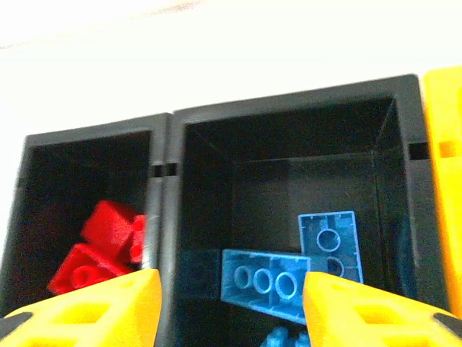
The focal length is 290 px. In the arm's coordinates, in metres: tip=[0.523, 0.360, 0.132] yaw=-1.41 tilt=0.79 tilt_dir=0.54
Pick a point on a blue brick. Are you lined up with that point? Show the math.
Blue brick: at (260, 281)
Spot straight below the gripper: (277, 276)
Error right in the image: about -0.013 m
Error up in the image: about -0.004 m
Image right, in the arm's axes = (cos(yaw), sin(yaw)) = (cos(-1.41), sin(-1.41)) = (0.160, -0.987)
Image up, in the arm's axes = (-sin(yaw), cos(yaw)) = (0.987, 0.160)
Move = error right * image right + error up * image up = -0.013 * (0.160, -0.987) + (-0.004) * (0.987, 0.160) = (-0.006, 0.012) m
Target = tip + move = (0.523, 0.360) + (-0.006, 0.012) = (0.517, 0.372) m
Length of the move = sqrt((-0.006)^2 + 0.012^2) = 0.013 m
Lined up (within 0.02 m)? 0.013 < 0.02, so yes
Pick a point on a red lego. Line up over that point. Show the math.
Red lego: at (108, 229)
Spot straight below the gripper: (277, 276)
Error right in the image: about -0.127 m
Error up in the image: about 0.030 m
Image right, in the arm's axes = (cos(yaw), sin(yaw)) = (cos(-1.41), sin(-1.41)) = (0.160, -0.987)
Image up, in the arm's axes = (-sin(yaw), cos(yaw)) = (0.987, 0.160)
Move = error right * image right + error up * image up = -0.127 * (0.160, -0.987) + 0.030 * (0.987, 0.160) = (0.009, 0.130) m
Target = tip + move = (0.523, 0.360) + (0.009, 0.130) = (0.532, 0.490) m
Length of the move = sqrt(0.009^2 + 0.130^2) = 0.130 m
Lined up to begin with (within 0.02 m)? 0.130 >= 0.02, so no
